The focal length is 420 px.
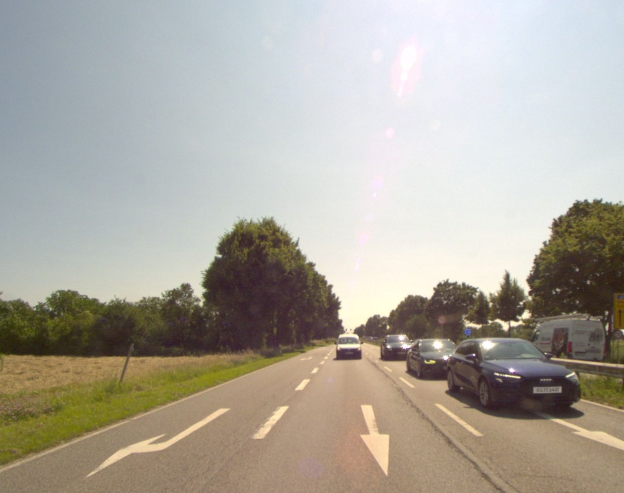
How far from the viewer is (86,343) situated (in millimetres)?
61872

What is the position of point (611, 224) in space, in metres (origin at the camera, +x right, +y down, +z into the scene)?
(20.02, -1.45, 27.53)

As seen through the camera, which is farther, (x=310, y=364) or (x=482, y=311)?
(x=482, y=311)

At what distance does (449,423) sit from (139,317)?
61.6 meters

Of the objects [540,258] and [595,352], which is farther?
[540,258]

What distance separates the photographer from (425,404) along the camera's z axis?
9.30 metres

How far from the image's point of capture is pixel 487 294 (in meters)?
64.1

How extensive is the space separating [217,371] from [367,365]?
8161 millimetres

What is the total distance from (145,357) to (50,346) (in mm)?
19707

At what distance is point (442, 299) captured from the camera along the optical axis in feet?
234

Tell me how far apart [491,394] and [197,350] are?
5612 cm

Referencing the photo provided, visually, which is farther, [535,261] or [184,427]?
[535,261]

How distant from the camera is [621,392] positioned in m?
8.30

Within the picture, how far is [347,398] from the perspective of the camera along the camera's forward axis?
10.5 metres

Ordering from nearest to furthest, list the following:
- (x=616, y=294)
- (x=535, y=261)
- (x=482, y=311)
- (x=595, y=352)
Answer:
(x=595, y=352)
(x=616, y=294)
(x=535, y=261)
(x=482, y=311)

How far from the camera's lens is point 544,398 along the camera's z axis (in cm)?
692

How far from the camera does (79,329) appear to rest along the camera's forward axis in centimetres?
6159

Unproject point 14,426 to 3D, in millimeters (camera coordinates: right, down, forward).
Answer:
(-6087, 3673, 8426)

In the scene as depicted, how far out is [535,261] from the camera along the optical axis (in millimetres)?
34067

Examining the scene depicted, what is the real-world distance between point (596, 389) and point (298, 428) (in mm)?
7581

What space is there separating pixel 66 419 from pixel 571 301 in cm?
3808

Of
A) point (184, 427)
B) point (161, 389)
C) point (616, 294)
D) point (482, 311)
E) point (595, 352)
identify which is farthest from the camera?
point (482, 311)

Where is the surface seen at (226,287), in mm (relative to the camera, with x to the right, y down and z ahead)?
(-7867, 3954, 40284)
